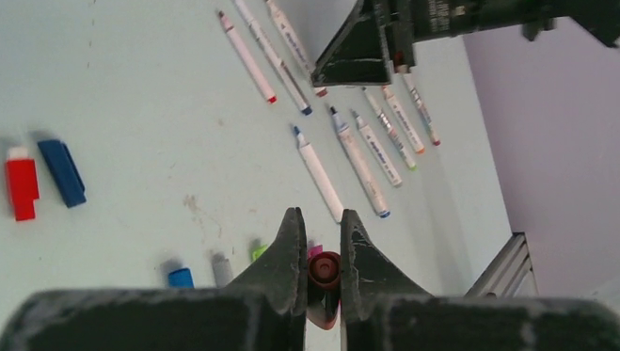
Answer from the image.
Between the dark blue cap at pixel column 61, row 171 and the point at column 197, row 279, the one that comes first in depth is the dark blue cap at pixel column 61, row 171.
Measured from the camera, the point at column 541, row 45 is 26.5in away.
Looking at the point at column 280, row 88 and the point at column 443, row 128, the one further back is the point at column 443, row 128.
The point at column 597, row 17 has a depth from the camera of 10.8in.
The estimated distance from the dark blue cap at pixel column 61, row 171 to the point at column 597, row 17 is 14.6in.
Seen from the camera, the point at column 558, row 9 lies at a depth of 11.3in.
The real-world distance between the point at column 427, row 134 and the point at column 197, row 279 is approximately 15.4in.
